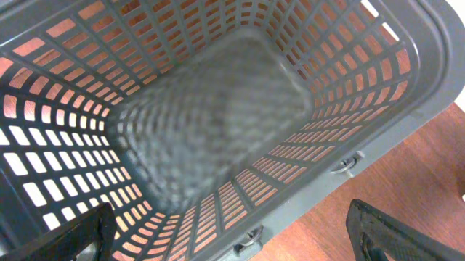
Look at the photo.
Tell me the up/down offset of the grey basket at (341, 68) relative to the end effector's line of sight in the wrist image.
0.002m up
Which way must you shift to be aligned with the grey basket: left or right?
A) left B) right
B
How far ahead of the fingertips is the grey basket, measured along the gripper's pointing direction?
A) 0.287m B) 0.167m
A
